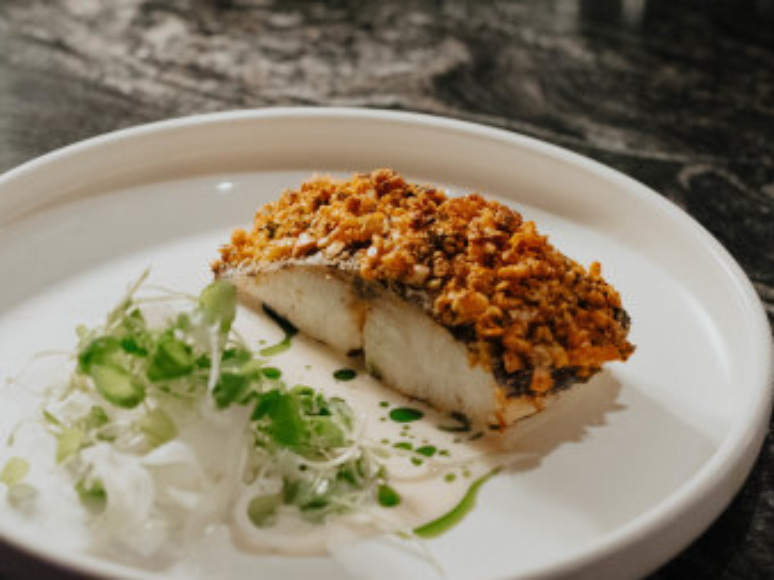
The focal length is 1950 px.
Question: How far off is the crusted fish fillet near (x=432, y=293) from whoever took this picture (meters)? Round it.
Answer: 0.59

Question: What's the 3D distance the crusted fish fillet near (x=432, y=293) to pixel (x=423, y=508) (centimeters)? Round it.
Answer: 7

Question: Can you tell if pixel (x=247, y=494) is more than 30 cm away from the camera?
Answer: yes

